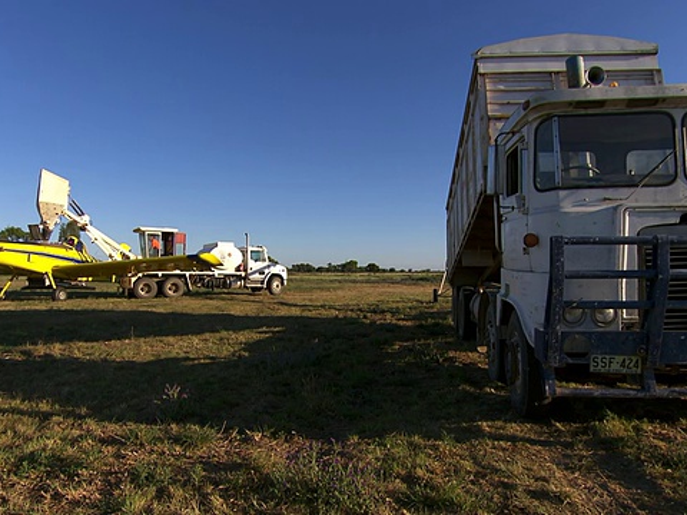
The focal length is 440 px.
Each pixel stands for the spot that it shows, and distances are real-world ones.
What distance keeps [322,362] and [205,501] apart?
13.3 feet

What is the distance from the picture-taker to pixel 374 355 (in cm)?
760

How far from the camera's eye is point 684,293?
11.3 feet

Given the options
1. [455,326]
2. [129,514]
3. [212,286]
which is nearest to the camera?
[129,514]

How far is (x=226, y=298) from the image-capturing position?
66.9 feet

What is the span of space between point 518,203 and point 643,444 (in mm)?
2313

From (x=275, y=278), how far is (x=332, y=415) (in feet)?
63.1

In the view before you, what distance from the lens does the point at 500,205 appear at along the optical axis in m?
5.03

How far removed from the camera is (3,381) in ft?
19.4

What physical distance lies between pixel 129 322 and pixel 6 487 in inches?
367

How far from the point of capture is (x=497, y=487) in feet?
9.76

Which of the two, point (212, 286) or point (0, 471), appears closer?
point (0, 471)

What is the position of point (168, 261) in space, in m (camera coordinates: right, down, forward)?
(-7.04, 0.15, 18.20)

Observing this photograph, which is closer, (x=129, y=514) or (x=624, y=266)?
(x=129, y=514)

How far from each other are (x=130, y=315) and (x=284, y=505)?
12203mm

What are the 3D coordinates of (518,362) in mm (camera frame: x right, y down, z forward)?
(1709, 1024, 4255)

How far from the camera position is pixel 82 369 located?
653cm

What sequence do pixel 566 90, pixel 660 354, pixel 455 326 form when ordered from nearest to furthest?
pixel 660 354
pixel 566 90
pixel 455 326

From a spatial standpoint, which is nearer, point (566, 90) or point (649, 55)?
point (566, 90)

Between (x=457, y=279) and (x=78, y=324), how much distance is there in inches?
372

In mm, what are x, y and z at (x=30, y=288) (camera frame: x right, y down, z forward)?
(-13546, 1340, 19836)

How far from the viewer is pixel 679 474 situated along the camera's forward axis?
9.93 feet

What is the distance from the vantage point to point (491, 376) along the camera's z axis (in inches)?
203
